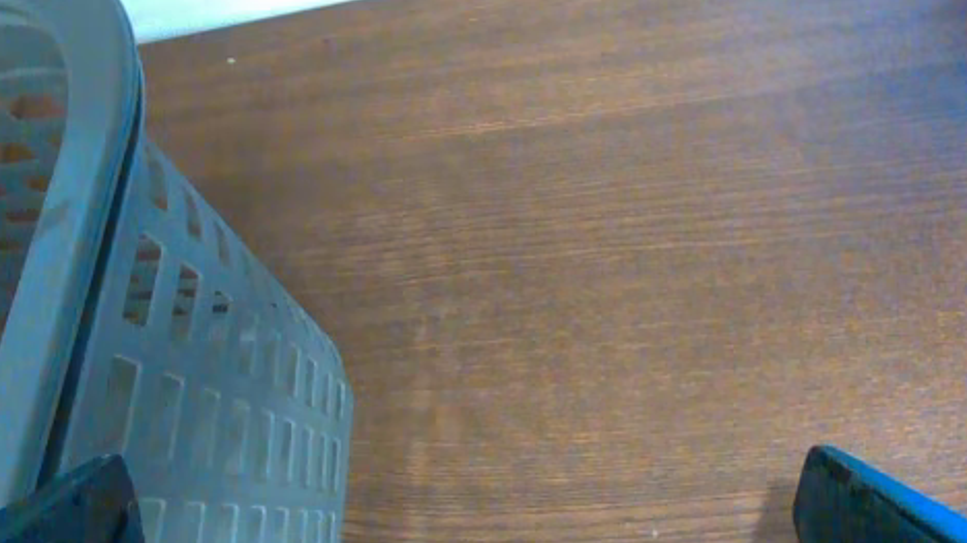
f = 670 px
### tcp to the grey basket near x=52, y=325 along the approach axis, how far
0.049m along the approach axis.

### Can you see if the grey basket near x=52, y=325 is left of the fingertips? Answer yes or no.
yes

